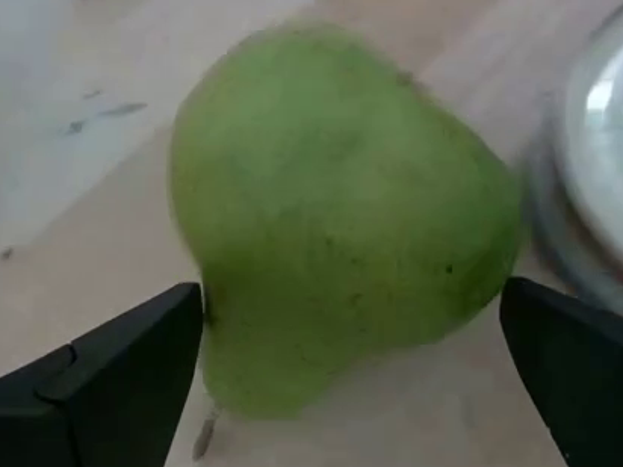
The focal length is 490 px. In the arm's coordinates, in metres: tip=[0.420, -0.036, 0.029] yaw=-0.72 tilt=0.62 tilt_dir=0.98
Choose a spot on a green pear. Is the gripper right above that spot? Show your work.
Green pear: at (337, 213)
Where the gripper would land: (348, 296)
Offset right in the image ≈ -0.002 m
Offset up in the image ≈ 0.017 m
Image right, in the arm's axes = (cos(yaw), sin(yaw)) = (cos(-0.72), sin(-0.72)) = (0.752, -0.659)
Image up, in the arm's axes = (-sin(yaw), cos(yaw)) = (0.659, 0.752)
Move = offset right · image right + offset up · image up = -0.002 · (0.752, -0.659) + 0.017 · (0.659, 0.752) = (0.010, 0.014) m
New position = tip + move = (0.420, -0.036) + (0.010, 0.014) = (0.430, -0.022) m
Length of the move = √(0.010² + 0.014²) = 0.017 m
Lined up (within 0.02 m)? 0.017 < 0.02, so yes
